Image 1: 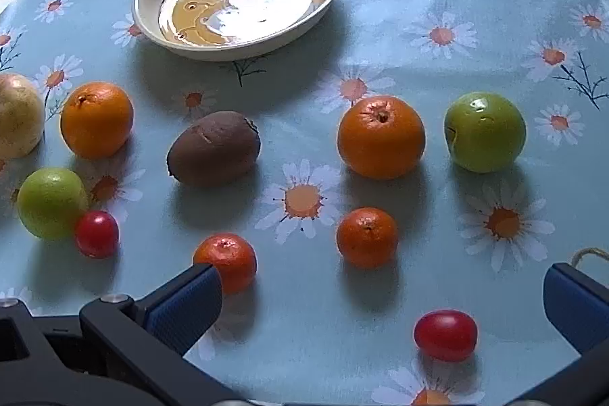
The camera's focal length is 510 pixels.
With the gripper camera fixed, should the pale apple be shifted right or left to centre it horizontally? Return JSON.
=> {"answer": "right"}
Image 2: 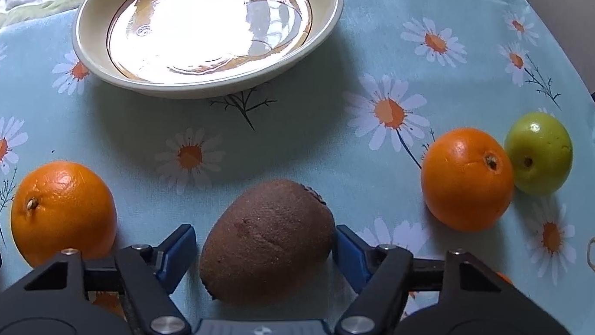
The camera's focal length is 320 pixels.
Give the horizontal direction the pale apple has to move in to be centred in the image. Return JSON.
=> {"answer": "left"}
